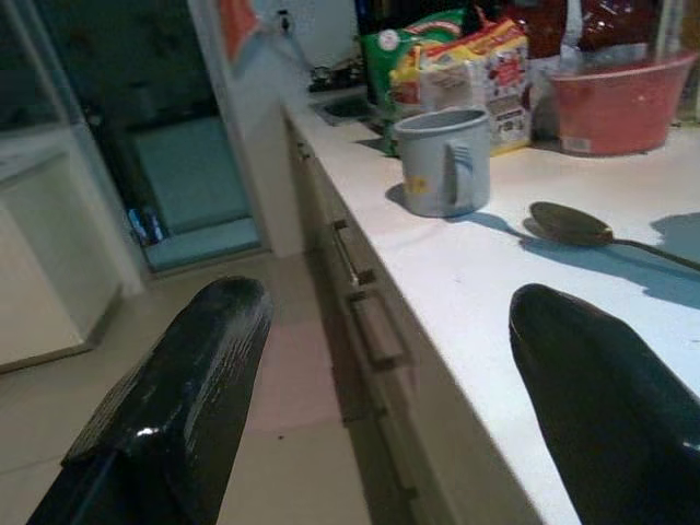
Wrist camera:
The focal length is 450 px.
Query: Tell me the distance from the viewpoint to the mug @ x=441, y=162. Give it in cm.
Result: Depth: 37.0 cm.
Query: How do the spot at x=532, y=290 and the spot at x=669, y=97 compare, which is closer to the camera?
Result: The spot at x=532, y=290 is the nearer one.
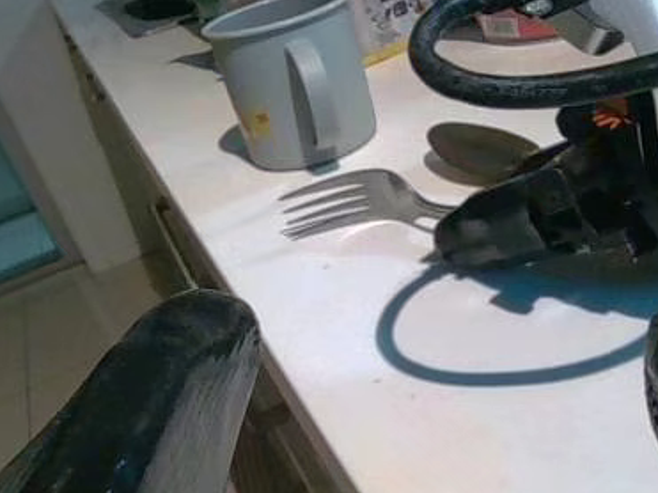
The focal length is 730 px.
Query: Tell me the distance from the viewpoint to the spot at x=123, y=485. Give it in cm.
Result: Depth: 6.4 cm.
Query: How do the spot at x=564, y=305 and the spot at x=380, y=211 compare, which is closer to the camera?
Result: The spot at x=564, y=305 is the nearer one.
